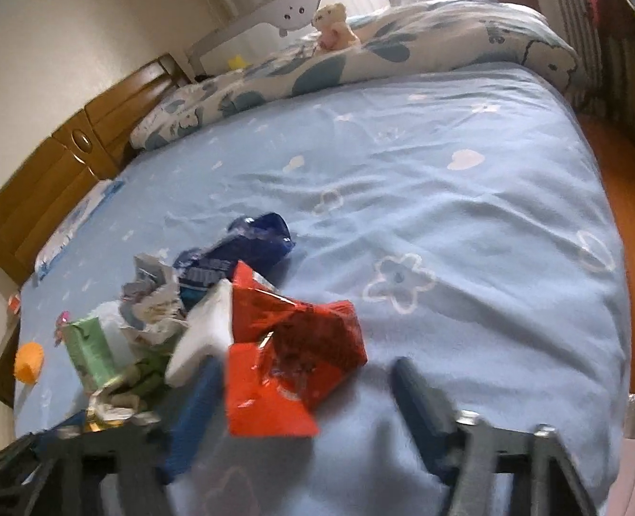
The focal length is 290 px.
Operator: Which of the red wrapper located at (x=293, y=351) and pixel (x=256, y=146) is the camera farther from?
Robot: Pixel (x=256, y=146).
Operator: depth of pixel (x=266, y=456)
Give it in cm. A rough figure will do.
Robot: About 11 cm.
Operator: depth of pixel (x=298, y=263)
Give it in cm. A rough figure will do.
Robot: I'd estimate 22 cm.
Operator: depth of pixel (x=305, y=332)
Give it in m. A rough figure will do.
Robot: Maybe 0.12 m.
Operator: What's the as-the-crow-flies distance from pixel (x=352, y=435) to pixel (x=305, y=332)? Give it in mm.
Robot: 50 mm or so.
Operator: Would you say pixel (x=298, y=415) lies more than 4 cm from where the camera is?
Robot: yes
